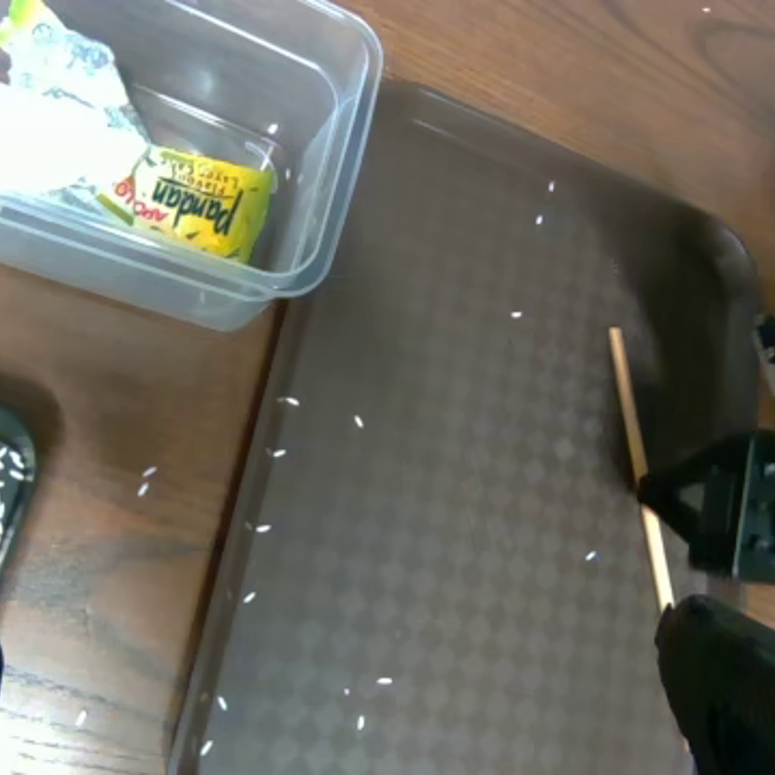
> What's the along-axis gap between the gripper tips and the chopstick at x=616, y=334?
~12.7 inches.
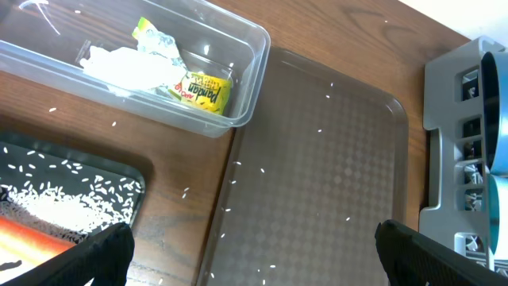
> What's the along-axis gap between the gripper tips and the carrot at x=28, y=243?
~4.2 inches.
